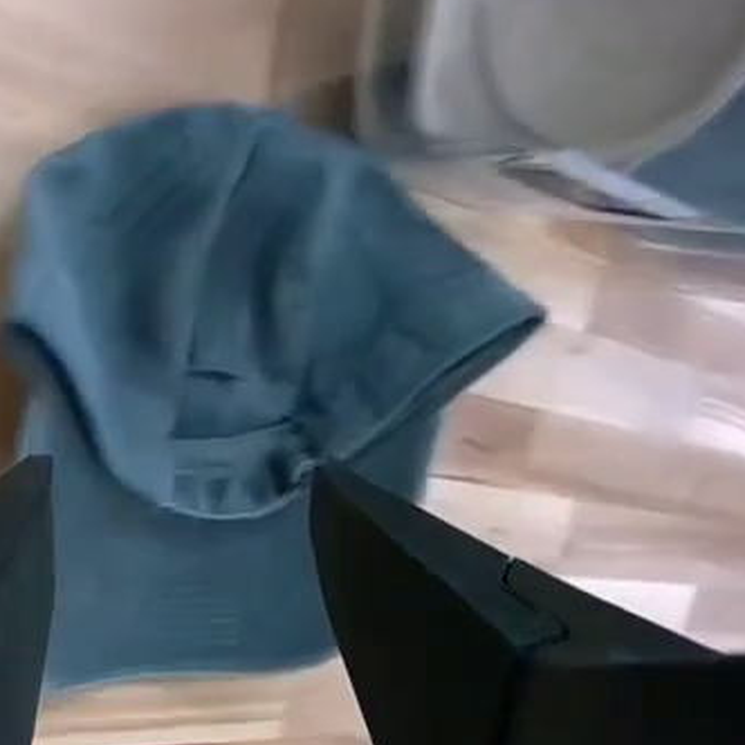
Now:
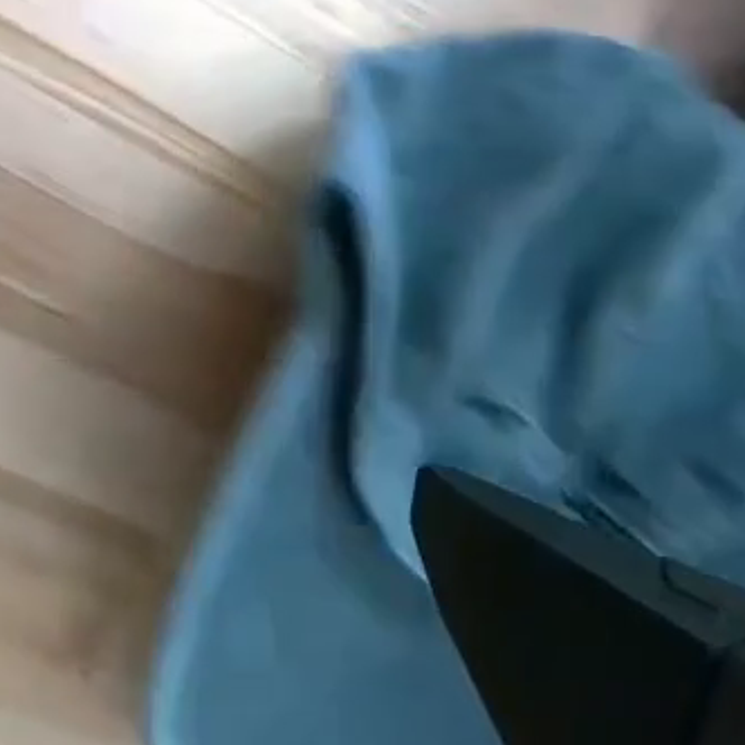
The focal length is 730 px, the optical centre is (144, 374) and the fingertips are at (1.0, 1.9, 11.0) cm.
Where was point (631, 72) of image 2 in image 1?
[246, 127]
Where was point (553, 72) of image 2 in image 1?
[188, 139]
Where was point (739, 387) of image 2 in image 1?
[387, 311]
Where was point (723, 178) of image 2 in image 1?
[329, 183]
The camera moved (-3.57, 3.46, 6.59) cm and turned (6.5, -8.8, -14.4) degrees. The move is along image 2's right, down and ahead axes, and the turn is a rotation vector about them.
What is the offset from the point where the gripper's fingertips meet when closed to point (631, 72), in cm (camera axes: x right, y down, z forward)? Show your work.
Match in image 1: (246, 127)
Lens distortion: small
With the camera's turn undone = (246, 127) rotated by (-6.5, 8.8, 14.4) degrees = (407, 255)
Disparity in x = 407 - 631 = -224 px
Pixels from centre = 407 - 144 = 263 px
Depth = (focal length × move right - pixels from centre × move ahead) / disparity = (730 × (-3.57) - 263 × 6.59) / (-224) = (-2606.1 - 1733.17) / (-224) = -4339.27 / (-224) = 19.4 cm
Right of the camera ≈ 13.1 cm
Down from the camera ≈ -8.1 cm
Offset = (right, down, depth) - fingertips = (13.1, -8.1, 19.4) - (1.0, 1.9, 11.0) = (12.1, -10.0, 8.4) cm
Between the fingers? no
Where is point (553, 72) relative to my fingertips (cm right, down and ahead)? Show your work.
Match in image 1: (188, 139)
Lens distortion: small
With the camera's turn undone = (188, 139) rotated by (-6.5, 8.8, 14.4) degrees = (346, 254)
Disparity in x = 346 - 553 = -207 px
Pixels from centre = 346 - 144 = 202 px
Depth = (focal length × move right - pixels from centre × move ahead) / disparity = (730 × (-3.57) - 202 × 6.59) / (-207) = (-2606.1 - 1331.18) / (-207) = -3937.28 / (-207) = 19.0 cm
Right of the camera ≈ 10.8 cm
Down from the camera ≈ -8.0 cm
Offset = (right, down, depth) - fingertips = (10.8, -8.0, 19.0) - (1.0, 1.9, 11.0) = (9.8, -9.9, 8.0) cm
Between the fingers? no
